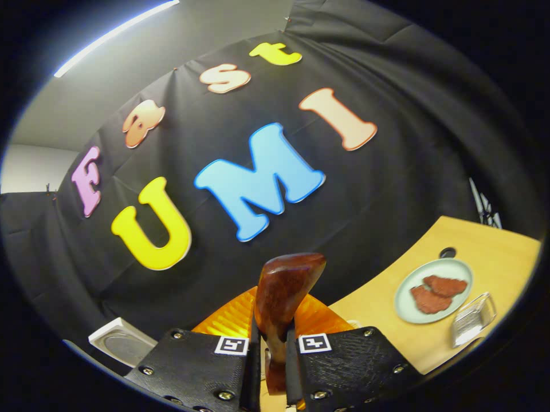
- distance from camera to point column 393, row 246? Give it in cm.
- Seen from the camera, point column 393, row 246 lies at a depth of 57.8 centimetres.
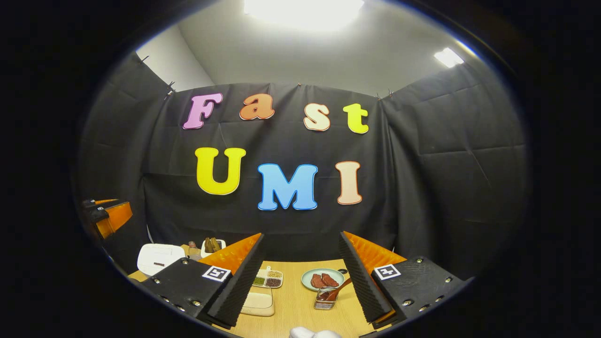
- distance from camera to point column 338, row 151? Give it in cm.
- Seen from the camera, point column 338, row 151 lies at a depth of 95.6 centimetres.
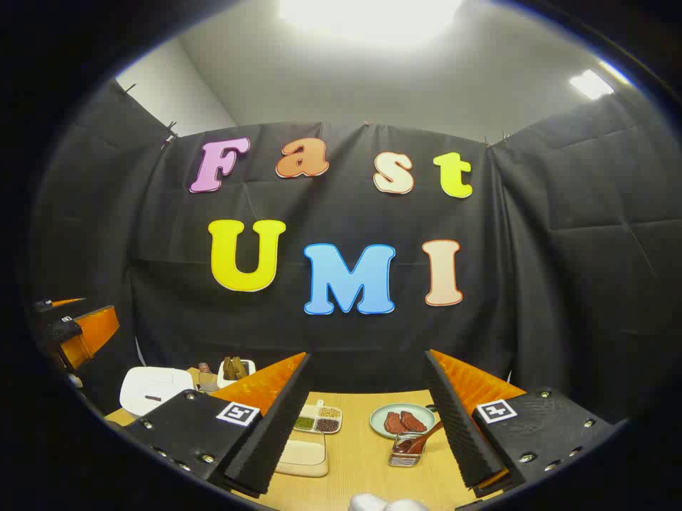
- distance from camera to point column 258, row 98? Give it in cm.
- Seen from the camera, point column 258, row 98 lies at a depth of 163.8 centimetres.
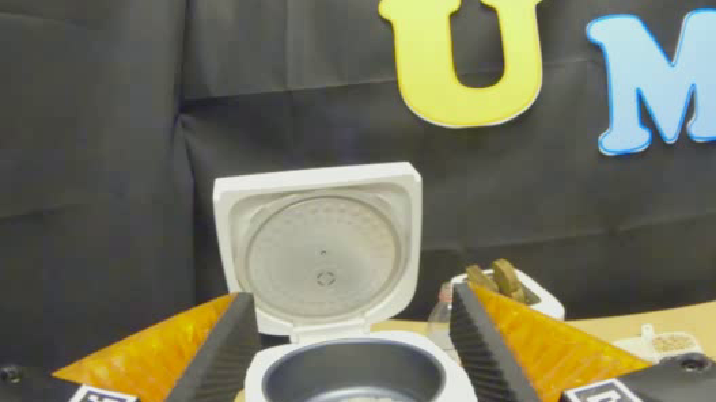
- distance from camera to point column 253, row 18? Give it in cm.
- Seen from the camera, point column 253, row 18 lies at a depth of 97.3 centimetres.
